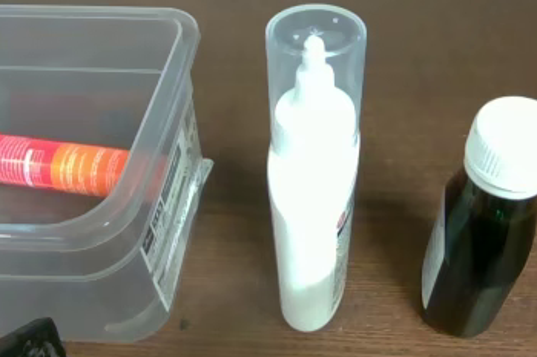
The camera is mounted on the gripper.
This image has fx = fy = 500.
the white spray bottle at (316, 32) width estimate (meters)	0.029
object width the dark green bottle at (517, 141) (meters)	0.033
